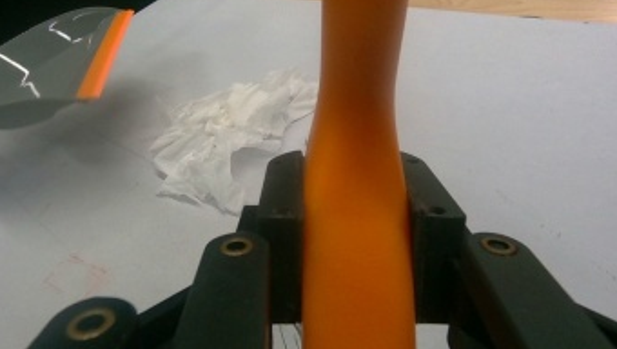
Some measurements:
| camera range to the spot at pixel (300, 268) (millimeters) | 78 |
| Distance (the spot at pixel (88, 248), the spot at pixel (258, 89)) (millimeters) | 182 |
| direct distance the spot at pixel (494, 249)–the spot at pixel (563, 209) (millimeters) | 189 |
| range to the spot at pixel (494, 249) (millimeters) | 70 |
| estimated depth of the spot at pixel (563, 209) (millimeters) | 223 |
